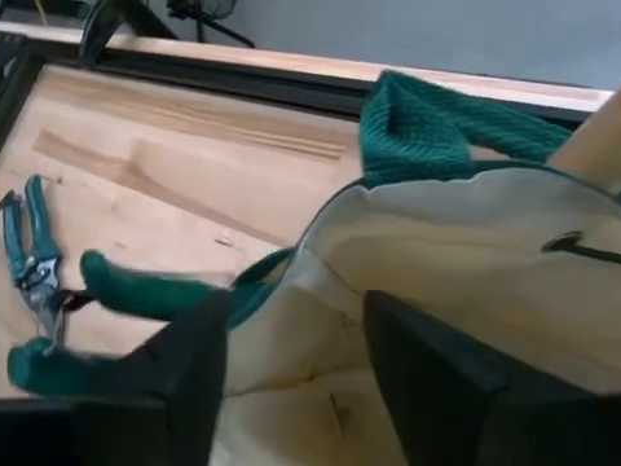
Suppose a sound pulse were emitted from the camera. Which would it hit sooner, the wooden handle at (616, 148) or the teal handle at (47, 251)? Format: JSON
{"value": "the wooden handle"}
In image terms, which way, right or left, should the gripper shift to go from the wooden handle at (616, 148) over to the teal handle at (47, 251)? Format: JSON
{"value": "left"}
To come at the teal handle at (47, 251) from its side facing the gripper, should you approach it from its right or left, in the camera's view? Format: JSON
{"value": "right"}
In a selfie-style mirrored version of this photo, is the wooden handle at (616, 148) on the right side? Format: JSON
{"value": "no"}
